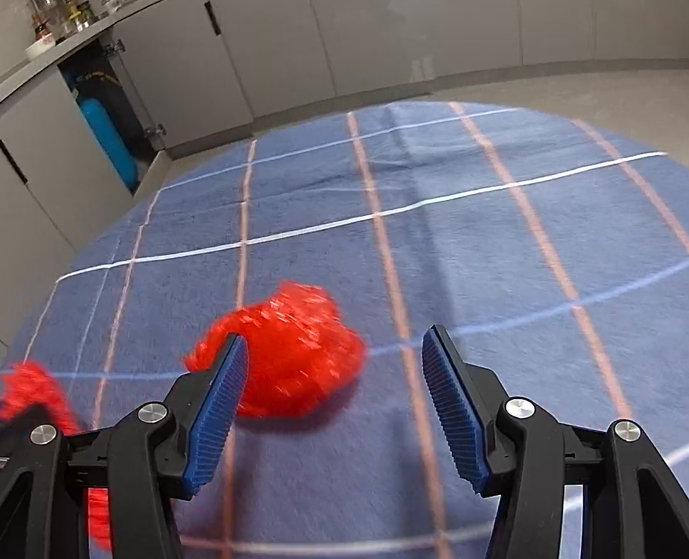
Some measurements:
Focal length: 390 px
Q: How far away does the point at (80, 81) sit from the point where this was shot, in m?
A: roughly 1.240 meters
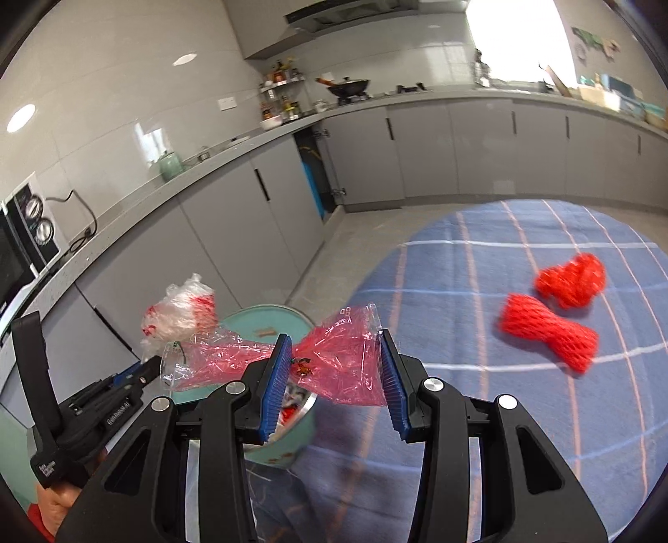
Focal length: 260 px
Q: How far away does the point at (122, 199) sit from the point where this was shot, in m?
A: roughly 0.888 meters
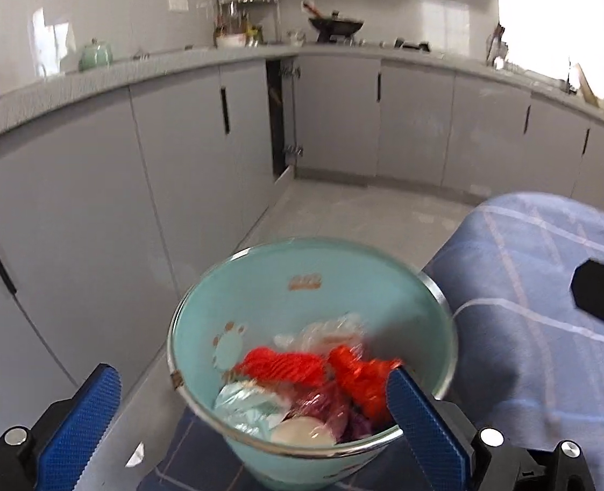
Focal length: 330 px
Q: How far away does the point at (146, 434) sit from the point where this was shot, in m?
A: roughly 0.648 meters
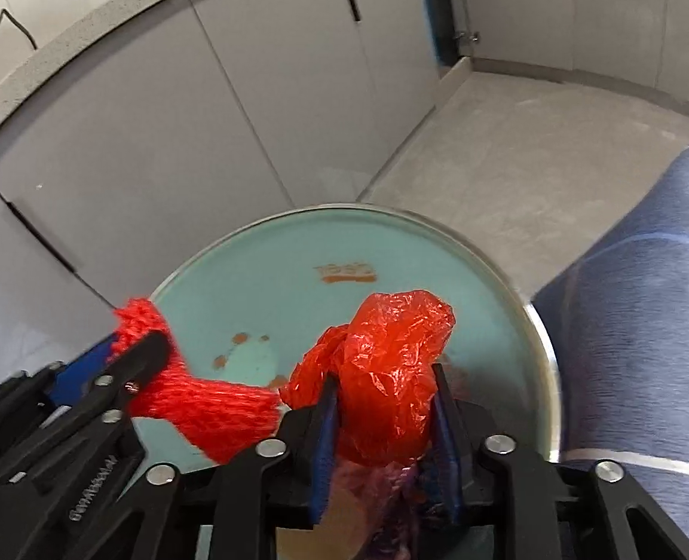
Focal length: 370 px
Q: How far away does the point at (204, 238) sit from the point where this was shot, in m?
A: roughly 0.628 meters
